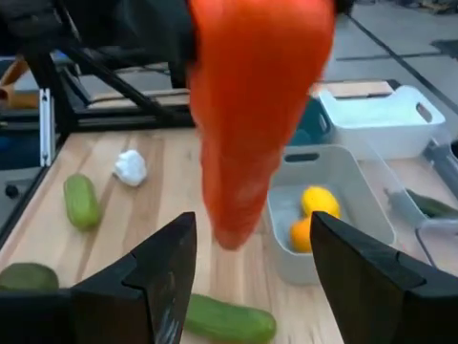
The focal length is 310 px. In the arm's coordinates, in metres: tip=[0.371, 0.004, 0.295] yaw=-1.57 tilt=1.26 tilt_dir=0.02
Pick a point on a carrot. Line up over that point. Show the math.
Carrot: pixel (257, 105)
Where the gripper would land: (254, 225)
Gap right in the image ≈ 0.000 m
Gap up in the image ≈ 0.001 m
Image right, in the arm's axes = (cos(yaw), sin(yaw)) = (cos(-1.57), sin(-1.57)) = (0.001, -1.000)
Image up, in the arm's axes = (-sin(yaw), cos(yaw)) = (1.000, 0.001)
Move = gap right × image right + gap up × image up = 0.000 × (0.001, -1.000) + 0.001 × (1.000, 0.001) = (0.001, 0.000) m
New position = tip + move = (0.371, 0.004) + (0.001, 0.000) = (0.372, 0.004) m
Distance to move = √(0.001² + 0.000²) = 0.001 m
Lined up before the move (within 0.02 m)? 0.001 < 0.02, so yes
